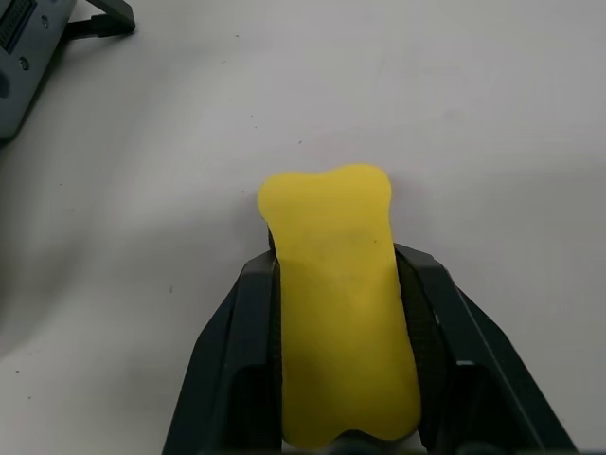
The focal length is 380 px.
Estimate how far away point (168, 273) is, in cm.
11.6
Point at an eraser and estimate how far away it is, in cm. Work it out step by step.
Pixel: (337, 313)
Edge pixels: (325, 171), (353, 429)
Size in the image = √((353 - 325)² + (429 - 171)²) = 260 px
Physical size ≈ 6.3 cm
Depth = focal length · physical size / size in the image = 380 · 6.3 / 260 = 9.2 cm
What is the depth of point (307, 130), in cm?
14.3
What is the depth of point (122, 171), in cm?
13.8
